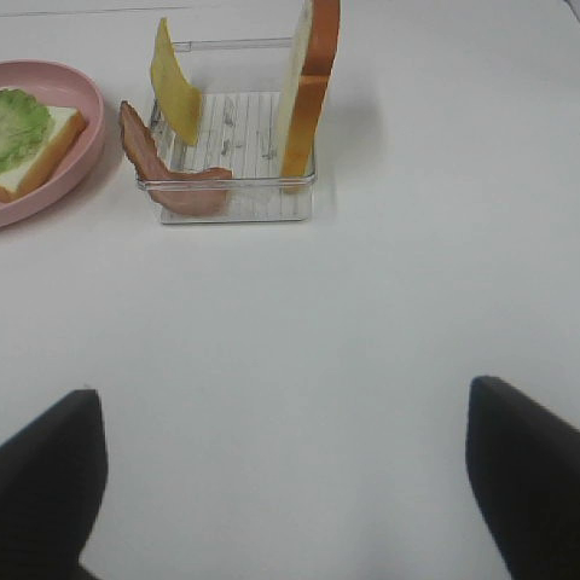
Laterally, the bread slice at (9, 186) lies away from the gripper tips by 205 millimeters to the left.
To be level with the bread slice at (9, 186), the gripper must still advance 374 millimeters.
